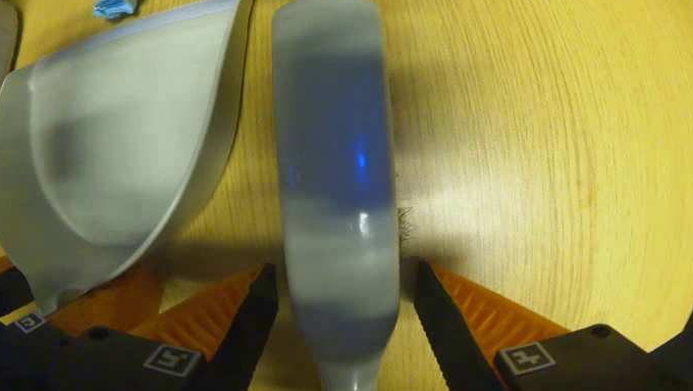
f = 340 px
> Not the pixel distance, the real one: how far is the desk @ (551,30) from point (408,85)? Tell me briefly.
Straight line: 9.2cm.
> Need depth of point (429,207) from the camera. Tell me briefly.
Point (429,207) sits about 14.1cm away.
> Camera distance of point (269,249)? Tell me briefly.
About 14.8cm from the camera.
